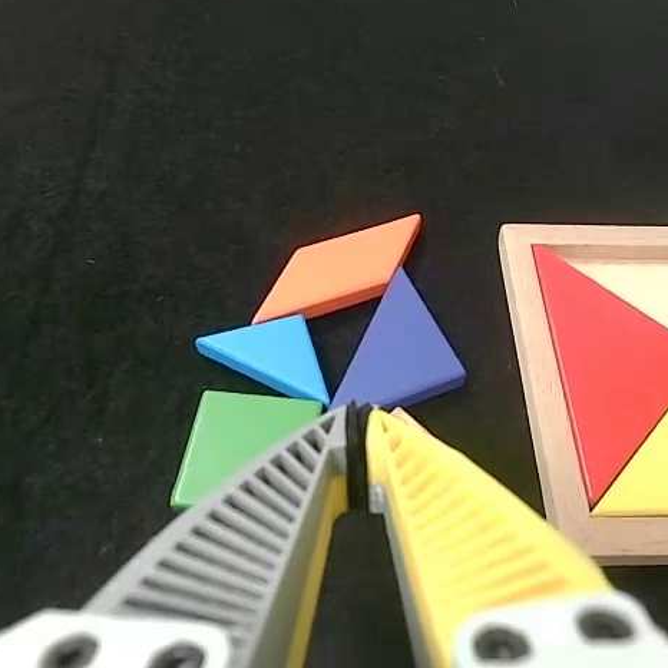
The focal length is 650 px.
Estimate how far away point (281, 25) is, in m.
0.303
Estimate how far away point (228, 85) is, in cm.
27.5
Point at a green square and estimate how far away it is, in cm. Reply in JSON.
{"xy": [234, 439], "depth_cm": 17.5}
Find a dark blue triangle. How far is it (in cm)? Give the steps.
Pixel: (402, 346)
Edge pixels: (364, 335), (460, 384)
Span in the image = √((460 − 364)² + (384 − 335)²) = 108 px
Actual span ≈ 3.2 cm
Distance = focal length × actual span / span in the image = 650 × 3.2 / 108 = 19.3 cm
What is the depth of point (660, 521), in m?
0.174
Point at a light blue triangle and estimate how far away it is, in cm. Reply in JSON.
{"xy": [268, 356], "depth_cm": 19.1}
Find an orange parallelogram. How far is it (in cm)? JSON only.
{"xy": [340, 267], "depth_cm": 21.4}
